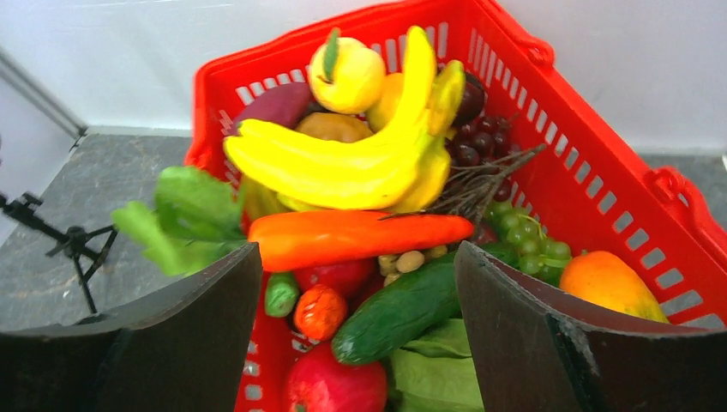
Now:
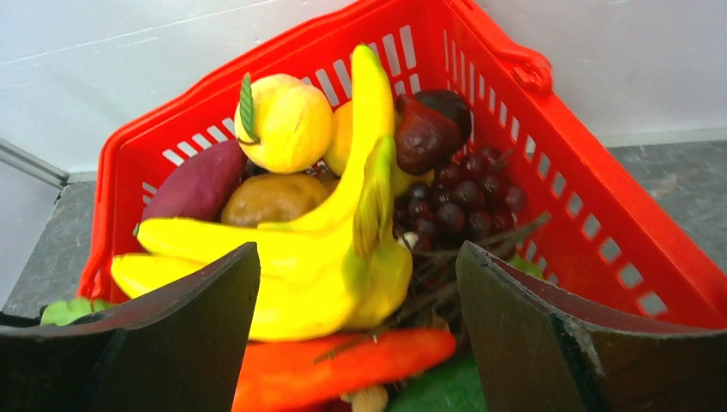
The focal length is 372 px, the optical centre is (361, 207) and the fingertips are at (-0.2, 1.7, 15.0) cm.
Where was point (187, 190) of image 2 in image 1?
[273, 107]
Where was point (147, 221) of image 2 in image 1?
[247, 120]
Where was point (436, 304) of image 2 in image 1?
[459, 206]
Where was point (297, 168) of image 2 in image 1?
[354, 109]
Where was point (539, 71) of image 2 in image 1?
[547, 52]
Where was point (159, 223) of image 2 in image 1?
[256, 122]
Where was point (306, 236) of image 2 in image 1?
[370, 146]
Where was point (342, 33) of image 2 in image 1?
[397, 19]
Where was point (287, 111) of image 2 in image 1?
[359, 61]
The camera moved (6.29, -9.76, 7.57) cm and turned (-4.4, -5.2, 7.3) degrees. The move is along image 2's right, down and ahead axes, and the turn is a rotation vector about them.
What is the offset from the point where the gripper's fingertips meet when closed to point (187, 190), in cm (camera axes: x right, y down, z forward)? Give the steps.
In image 1: (273, 107)
Lens distortion: small
With the camera's turn undone = (273, 107) rotated by (4.4, 5.2, -7.3) degrees = (293, 88)
Shift in x = 293 - 187 = 106 px
Pixels from centre = 293 - 361 = -68 px
Depth = (focal length * move right - pixels from centre * move ahead) / shift = (372 * 6.29 - (-68) * 7.57) / 106 = (2339.88 - (-514.76)) / 106 = 2854.64 / 106 = 26.9 cm
Right of the camera ~ -12.8 cm
Down from the camera ~ -1.3 cm
From the fingertips = (right, down, depth) - fingertips = (-12.8, -1.3, 26.9) - (-0.2, 1.7, 15.0) = (-12.6, -3.0, 11.9) cm
Between the fingers? no
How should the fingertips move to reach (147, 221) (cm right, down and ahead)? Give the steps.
In image 1: (247, 120)
Lens distortion: small
With the camera's turn undone = (247, 120) rotated by (4.4, 5.2, -7.3) degrees = (269, 105)
Shift in x = 269 - 147 = 122 px
Pixels from centre = 269 - 361 = -92 px
Depth = (focal length * move right - pixels from centre * move ahead) / shift = (372 * 6.29 - (-92) * 7.57) / 122 = (2339.88 - (-696.44)) / 122 = 3036.32 / 122 = 24.9 cm
Right of the camera ~ -14.5 cm
Down from the camera ~ 1.0 cm
From the fingertips = (right, down, depth) - fingertips = (-14.5, 1.0, 24.9) - (-0.2, 1.7, 15.0) = (-14.3, -0.7, 9.9) cm
Between the fingers? no
